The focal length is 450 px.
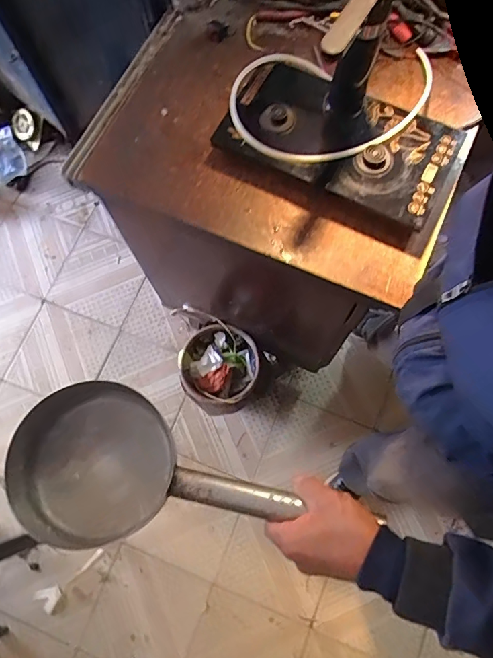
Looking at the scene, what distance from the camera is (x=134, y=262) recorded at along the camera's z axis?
5.513ft

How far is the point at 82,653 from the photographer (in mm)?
1292

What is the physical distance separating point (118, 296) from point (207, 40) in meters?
0.97

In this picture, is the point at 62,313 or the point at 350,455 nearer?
the point at 350,455

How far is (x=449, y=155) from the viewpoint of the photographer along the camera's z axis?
72.6cm

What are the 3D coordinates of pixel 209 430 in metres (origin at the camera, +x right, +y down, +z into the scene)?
(-0.123, 0.333, 1.475)

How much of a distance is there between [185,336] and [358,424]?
65.6cm

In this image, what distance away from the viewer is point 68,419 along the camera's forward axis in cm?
52.3

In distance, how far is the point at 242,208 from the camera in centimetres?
75.6

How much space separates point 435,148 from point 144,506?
685 millimetres

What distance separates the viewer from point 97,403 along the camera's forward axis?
1.750ft

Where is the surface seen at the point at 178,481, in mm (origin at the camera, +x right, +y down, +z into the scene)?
(-70, 159, 467)

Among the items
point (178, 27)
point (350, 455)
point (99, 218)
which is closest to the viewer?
point (178, 27)

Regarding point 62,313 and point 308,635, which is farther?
point 62,313

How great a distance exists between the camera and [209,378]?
1306 millimetres

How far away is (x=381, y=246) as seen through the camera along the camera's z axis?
73.3cm

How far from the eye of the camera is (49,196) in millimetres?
1840

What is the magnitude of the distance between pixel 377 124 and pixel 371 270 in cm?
24.8

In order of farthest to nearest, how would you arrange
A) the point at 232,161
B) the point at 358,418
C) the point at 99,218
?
the point at 99,218, the point at 358,418, the point at 232,161

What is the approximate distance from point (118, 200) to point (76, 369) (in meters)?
0.93

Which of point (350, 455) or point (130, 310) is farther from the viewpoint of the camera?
point (130, 310)

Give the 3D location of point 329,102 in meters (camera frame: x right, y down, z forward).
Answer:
(0.141, -0.384, 0.761)

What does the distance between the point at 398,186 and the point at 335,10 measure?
443 millimetres
